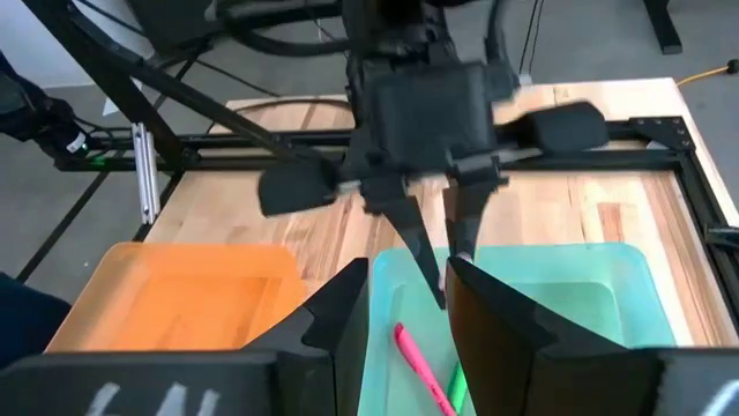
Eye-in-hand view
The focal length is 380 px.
What advance is still needed to bring the fingertips level with the pale pink pen?
22.4 cm

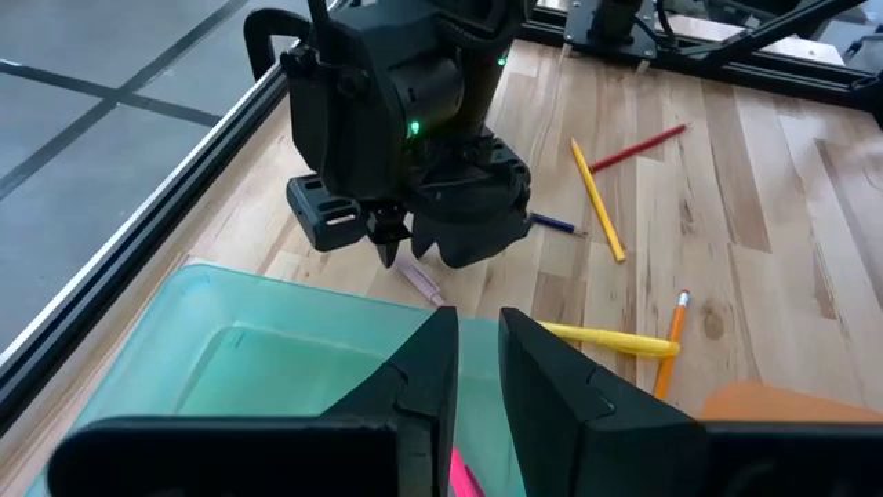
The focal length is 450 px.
What advance is still needed to bring the fingertips level with the translucent green plastic bin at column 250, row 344?
19.3 cm

